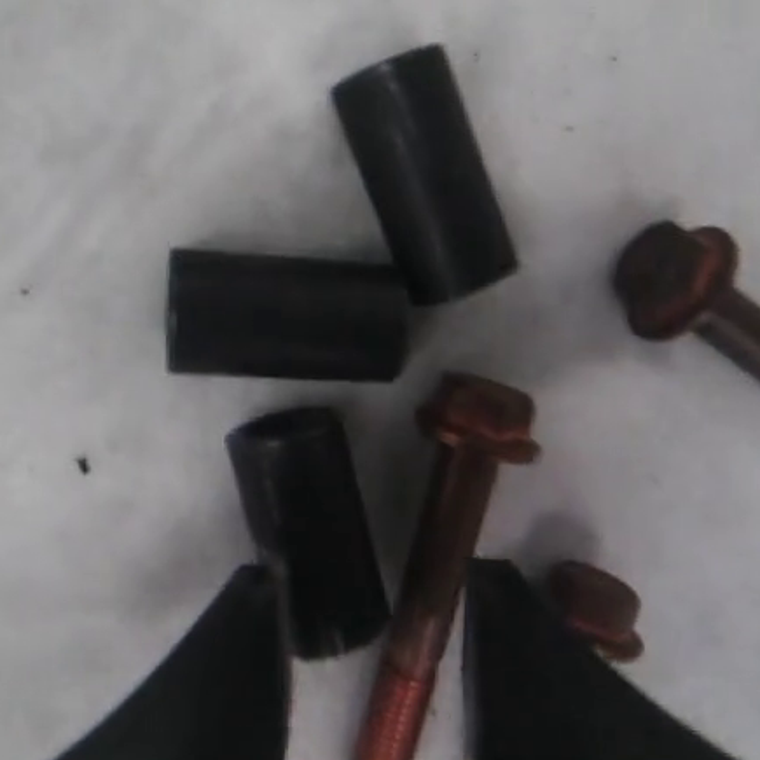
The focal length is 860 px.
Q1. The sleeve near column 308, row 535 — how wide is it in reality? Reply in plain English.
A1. Somewhere near 0.7 in.

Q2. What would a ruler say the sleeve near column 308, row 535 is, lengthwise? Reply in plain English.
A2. Maybe 1.5 in.

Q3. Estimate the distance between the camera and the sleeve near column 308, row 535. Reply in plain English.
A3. The sleeve near column 308, row 535 sits about 5.0 in away.

